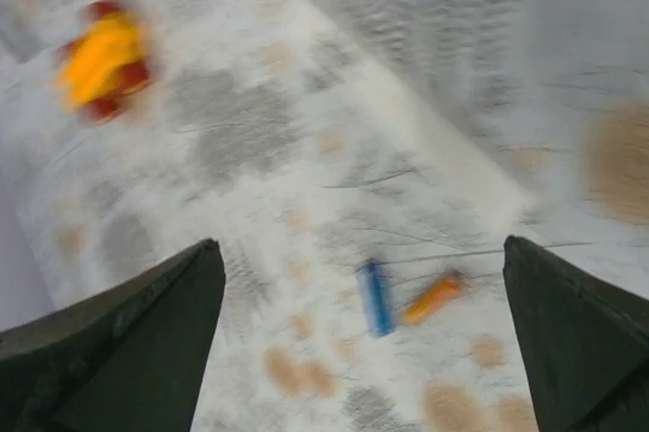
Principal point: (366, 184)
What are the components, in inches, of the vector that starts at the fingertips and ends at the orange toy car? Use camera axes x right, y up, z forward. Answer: [-7.2, 3.8, 8.4]
